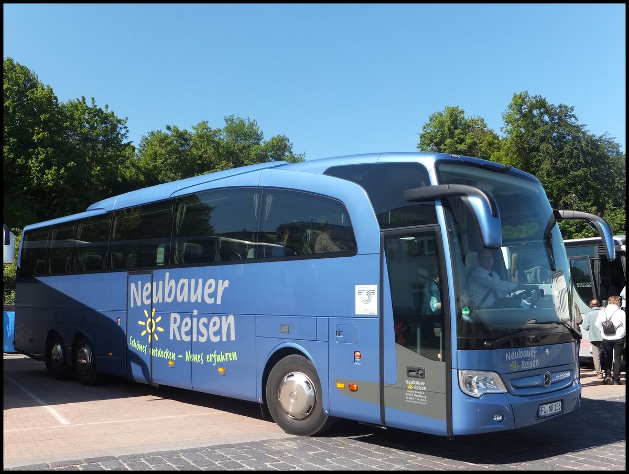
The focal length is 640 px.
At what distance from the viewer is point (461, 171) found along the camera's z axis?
299 inches

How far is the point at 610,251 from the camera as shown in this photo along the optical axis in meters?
8.12

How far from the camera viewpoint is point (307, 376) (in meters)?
8.41

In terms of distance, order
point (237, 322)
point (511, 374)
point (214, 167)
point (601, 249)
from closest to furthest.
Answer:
point (511, 374)
point (237, 322)
point (601, 249)
point (214, 167)

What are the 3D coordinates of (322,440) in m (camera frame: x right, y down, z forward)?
(0.10, 2.60, 8.20)

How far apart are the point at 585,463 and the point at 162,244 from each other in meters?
7.65

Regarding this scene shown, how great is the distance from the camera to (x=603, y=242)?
827cm

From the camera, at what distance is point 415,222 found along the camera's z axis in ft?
24.0

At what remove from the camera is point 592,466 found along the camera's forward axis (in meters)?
6.77

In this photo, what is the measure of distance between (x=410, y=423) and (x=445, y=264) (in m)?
1.81

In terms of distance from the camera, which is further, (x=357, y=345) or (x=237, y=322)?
(x=237, y=322)

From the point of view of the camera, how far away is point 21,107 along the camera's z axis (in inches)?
1585

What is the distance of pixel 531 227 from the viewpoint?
26.1 feet

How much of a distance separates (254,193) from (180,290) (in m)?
2.49

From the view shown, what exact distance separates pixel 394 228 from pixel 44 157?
37.5 metres

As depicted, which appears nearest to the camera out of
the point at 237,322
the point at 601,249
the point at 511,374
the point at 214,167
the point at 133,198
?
the point at 511,374

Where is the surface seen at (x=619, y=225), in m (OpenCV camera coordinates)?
(20.35, -0.77, 42.56)

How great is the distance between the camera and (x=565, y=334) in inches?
306

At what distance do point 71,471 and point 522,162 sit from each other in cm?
4245

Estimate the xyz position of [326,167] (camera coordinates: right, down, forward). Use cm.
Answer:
(16, -93, 850)

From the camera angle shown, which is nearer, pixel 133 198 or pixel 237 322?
pixel 237 322

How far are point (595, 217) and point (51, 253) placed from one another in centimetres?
1248

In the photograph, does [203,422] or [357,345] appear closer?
[357,345]
